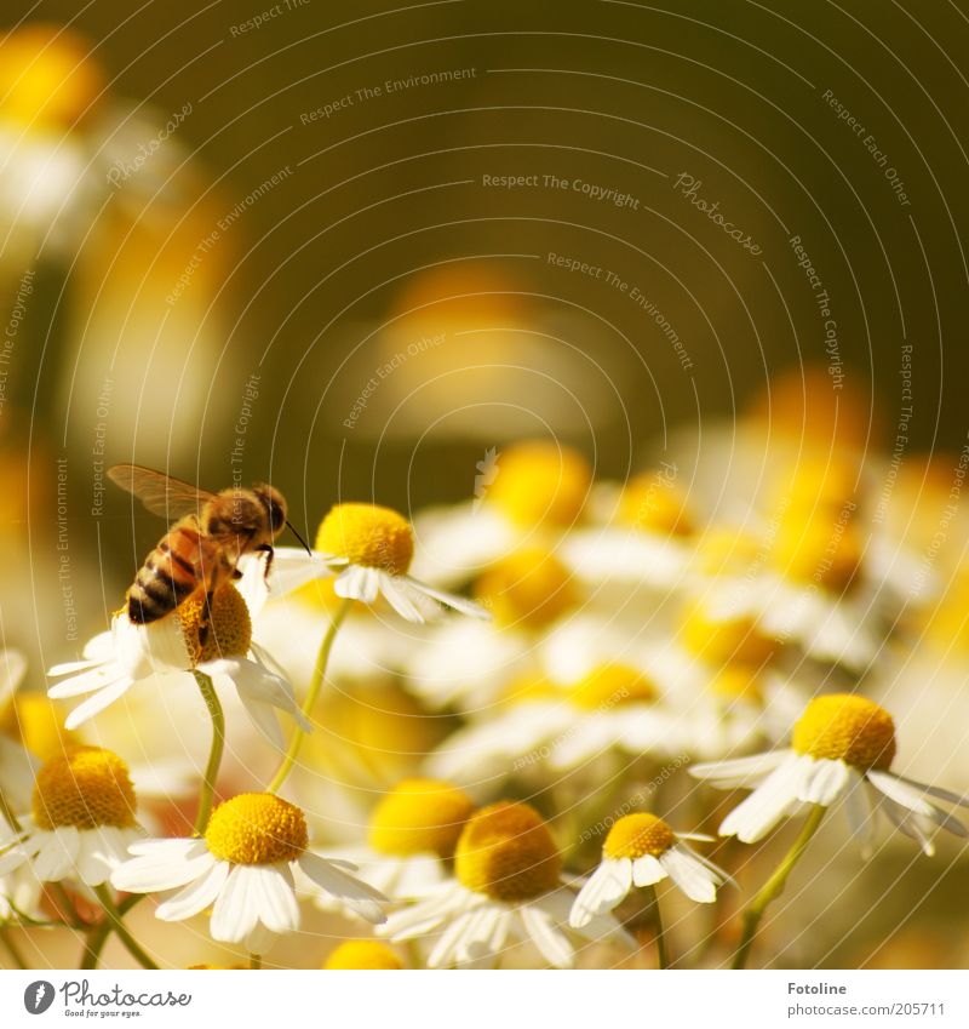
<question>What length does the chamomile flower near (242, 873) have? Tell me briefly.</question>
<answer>Probably 1.9 cm.</answer>
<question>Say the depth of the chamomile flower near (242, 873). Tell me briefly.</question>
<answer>12.6 cm or so.</answer>
